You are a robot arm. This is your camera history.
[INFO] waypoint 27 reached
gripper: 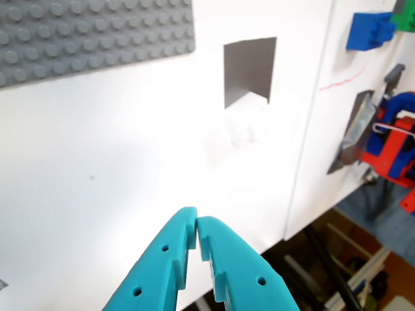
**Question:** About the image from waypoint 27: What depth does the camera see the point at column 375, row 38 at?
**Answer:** approx. 187 mm

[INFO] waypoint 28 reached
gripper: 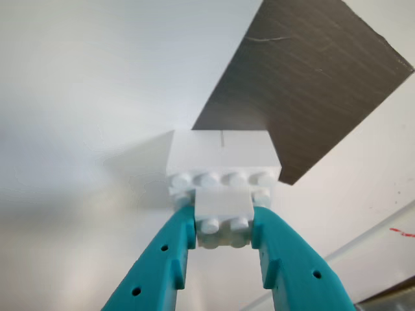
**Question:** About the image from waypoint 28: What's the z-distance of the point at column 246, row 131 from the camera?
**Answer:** approx. 75 mm

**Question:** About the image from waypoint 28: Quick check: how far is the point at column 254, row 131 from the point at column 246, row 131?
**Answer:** approx. 3 mm

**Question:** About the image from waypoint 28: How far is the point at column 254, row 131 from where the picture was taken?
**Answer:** approx. 75 mm

